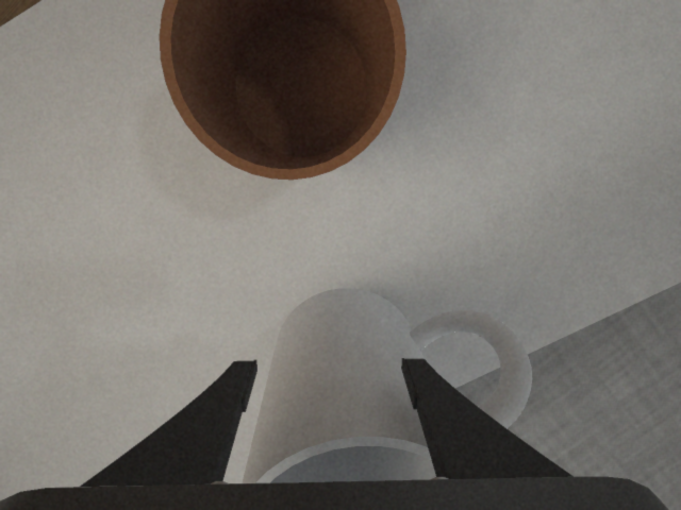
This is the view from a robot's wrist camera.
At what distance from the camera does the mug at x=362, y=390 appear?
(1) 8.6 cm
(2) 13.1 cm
(2)
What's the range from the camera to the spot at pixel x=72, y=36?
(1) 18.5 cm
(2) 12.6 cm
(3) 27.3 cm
(1)
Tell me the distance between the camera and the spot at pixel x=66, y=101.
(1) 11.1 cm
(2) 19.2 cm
(2)
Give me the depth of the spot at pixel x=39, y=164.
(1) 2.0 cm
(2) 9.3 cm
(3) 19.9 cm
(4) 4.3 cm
(3)
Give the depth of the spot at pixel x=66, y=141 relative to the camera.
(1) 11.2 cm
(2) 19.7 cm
(2)
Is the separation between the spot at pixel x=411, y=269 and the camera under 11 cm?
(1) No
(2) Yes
(1)
